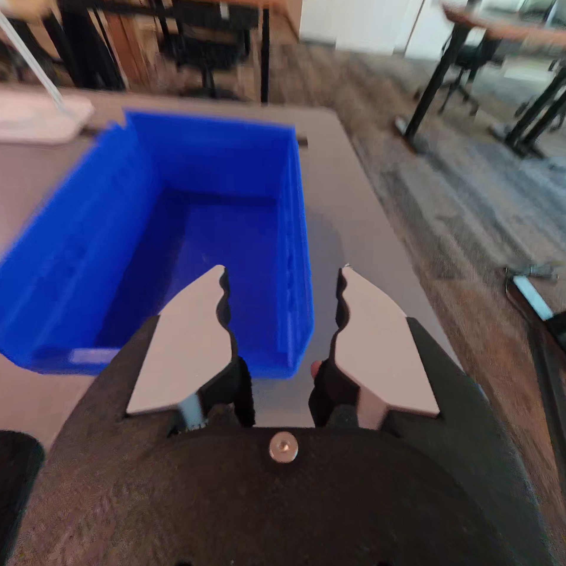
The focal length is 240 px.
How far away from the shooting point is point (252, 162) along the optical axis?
1.117ft

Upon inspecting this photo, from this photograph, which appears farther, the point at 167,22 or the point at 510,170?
the point at 510,170

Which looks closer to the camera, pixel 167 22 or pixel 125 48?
pixel 167 22

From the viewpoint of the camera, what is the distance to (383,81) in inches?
114.30

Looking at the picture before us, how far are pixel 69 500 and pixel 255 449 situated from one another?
3.6 cm

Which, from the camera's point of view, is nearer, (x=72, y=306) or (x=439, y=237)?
(x=72, y=306)

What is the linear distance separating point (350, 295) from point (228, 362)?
0.189ft

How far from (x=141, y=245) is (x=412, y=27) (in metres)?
5.261

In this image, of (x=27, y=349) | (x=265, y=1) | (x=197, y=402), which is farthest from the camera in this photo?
(x=265, y=1)

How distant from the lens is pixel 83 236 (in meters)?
0.226

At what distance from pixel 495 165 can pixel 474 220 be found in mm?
894

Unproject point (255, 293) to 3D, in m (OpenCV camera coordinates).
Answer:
(-0.034, 0.013, 0.285)

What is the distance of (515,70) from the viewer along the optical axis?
357.2 centimetres

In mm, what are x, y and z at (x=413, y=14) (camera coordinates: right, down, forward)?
(1830, -3783, 3354)

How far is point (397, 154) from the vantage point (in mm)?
1952

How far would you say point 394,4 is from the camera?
3.257 meters

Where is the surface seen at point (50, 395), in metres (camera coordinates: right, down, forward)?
(-0.202, 0.098, 0.207)

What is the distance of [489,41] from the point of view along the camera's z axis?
4.774 ft

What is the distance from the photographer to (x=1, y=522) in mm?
153

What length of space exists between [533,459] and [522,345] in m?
0.471

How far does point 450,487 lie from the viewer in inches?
1.78

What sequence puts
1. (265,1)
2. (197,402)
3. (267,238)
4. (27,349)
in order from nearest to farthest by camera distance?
(197,402), (27,349), (267,238), (265,1)

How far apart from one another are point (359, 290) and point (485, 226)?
1953 millimetres
